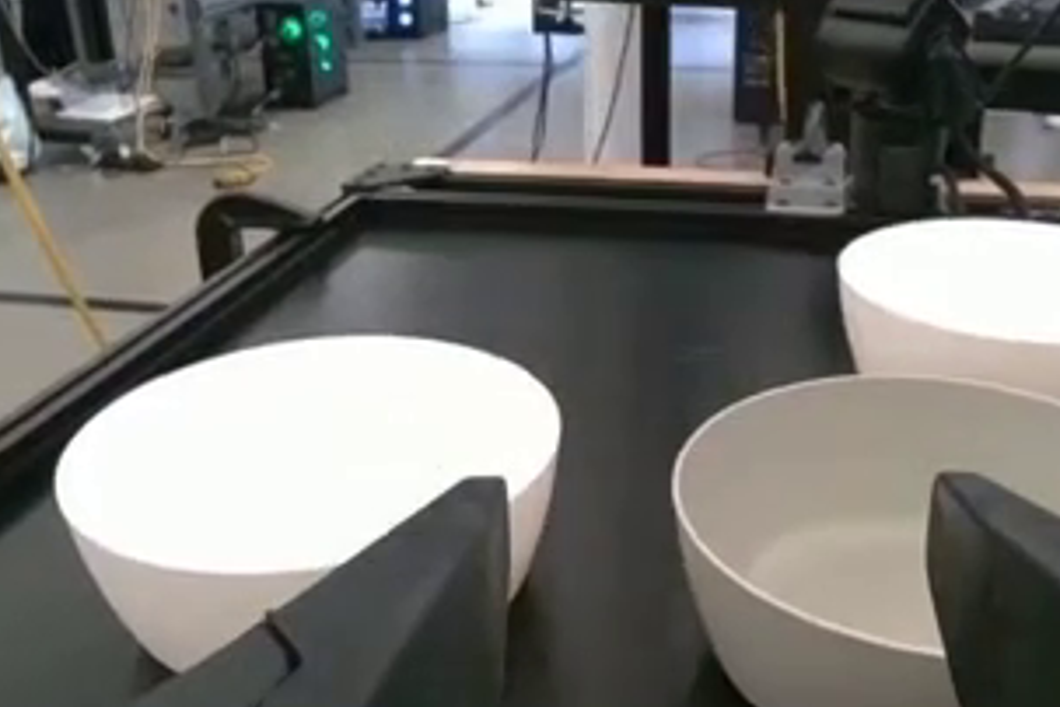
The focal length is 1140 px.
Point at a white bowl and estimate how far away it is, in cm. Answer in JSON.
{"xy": [267, 460], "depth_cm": 42.8}
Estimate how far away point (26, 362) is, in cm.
258.4
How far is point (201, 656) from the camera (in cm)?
32.7
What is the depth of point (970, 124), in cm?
74.0
